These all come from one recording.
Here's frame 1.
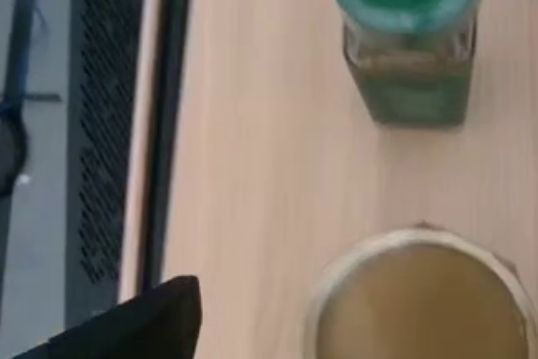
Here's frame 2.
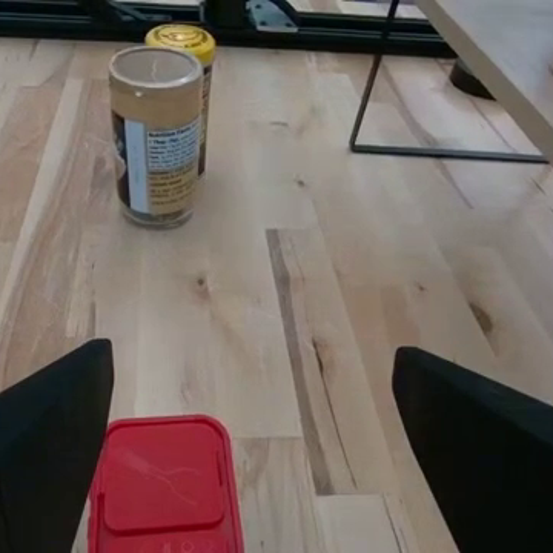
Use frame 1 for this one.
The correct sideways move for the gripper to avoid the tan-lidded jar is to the left.
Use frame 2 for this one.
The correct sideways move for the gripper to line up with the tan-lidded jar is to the left.
